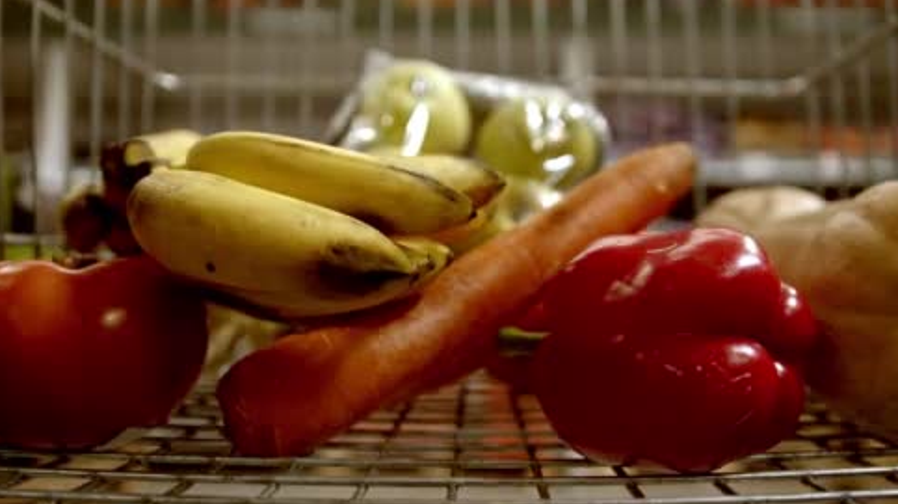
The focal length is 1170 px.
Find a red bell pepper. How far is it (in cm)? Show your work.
Pixel: (673, 352)
Opposite edges: (532, 359), (811, 344)
Size in the image = √((811 − 532)² + (359 − 344)²) = 279 px
Physical size ≈ 9.3 cm
Distance from the camera = focal length × physical size / size in the image = 1170 × 9.3 / 279 = 39.0 cm
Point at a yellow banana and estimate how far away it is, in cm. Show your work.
Pixel: (268, 244)
Opposite edges: (127, 207), (413, 285)
Size in the image = √((413 − 127)² + (285 − 207)²) = 296 px
Physical size ≈ 9.2 cm
Distance from the camera = focal length × physical size / size in the image = 1170 × 9.2 / 296 = 36.4 cm
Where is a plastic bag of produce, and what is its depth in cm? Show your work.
Pixel: (473, 121)
Opposite edges: (346, 99), (607, 144)
Size in the image = √((607 − 346)² + (144 − 99)²) = 265 px
Physical size ≈ 14.7 cm
Distance from the camera = focal length × physical size / size in the image = 1170 × 14.7 / 265 = 64.9 cm
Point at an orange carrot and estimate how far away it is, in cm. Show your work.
Pixel: (437, 318)
Opposite edges: (229, 437), (694, 159)
Size in the image = √((694 − 229)² + (437 − 159)²) = 542 px
Physical size ≈ 19.3 cm
Distance from the camera = focal length × physical size / size in the image = 1170 × 19.3 / 542 = 41.7 cm
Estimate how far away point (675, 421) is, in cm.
36.1
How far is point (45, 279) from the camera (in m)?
0.39
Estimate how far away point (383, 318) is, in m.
0.41
